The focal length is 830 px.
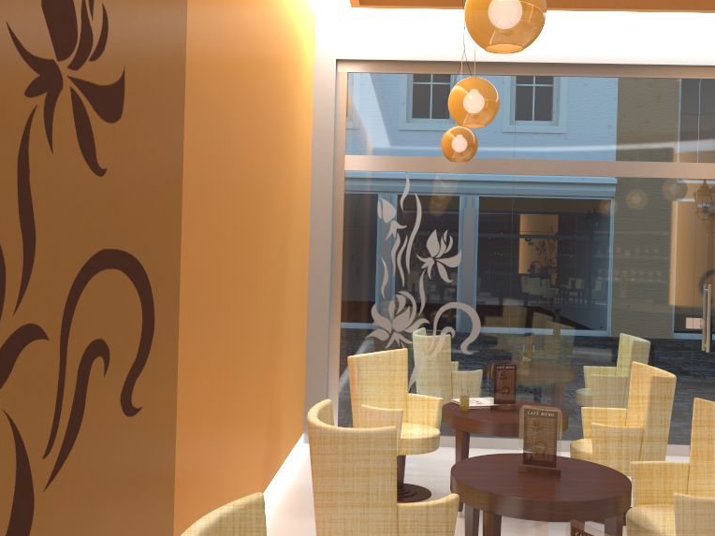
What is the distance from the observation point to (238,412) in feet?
15.7

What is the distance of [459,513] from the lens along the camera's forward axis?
18.1 feet

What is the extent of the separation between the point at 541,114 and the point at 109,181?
545 cm

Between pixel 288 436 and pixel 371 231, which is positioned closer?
pixel 288 436

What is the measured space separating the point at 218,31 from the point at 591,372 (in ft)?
16.0

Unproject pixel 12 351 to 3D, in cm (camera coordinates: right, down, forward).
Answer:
(-87, 21, 212)

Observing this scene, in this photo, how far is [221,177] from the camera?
13.8ft

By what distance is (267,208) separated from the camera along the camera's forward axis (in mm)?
5474

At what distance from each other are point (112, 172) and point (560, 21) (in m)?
5.62

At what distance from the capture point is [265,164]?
17.6ft

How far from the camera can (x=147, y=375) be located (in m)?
3.16

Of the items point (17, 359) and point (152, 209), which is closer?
point (17, 359)

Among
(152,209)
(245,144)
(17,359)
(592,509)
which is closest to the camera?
(17,359)

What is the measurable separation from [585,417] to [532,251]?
1978mm

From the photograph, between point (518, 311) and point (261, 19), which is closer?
point (261, 19)

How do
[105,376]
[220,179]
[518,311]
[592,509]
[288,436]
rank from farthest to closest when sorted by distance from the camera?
[518,311]
[288,436]
[220,179]
[592,509]
[105,376]

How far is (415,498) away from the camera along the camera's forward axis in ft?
19.4

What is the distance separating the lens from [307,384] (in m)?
7.57

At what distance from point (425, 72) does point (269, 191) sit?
266 cm

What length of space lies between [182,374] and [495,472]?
5.26ft

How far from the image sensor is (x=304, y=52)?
6937mm

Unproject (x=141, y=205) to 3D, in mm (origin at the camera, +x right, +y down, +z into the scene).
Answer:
(-783, -228, 3040)

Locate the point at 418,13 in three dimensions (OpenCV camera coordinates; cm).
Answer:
(54, -225, 729)
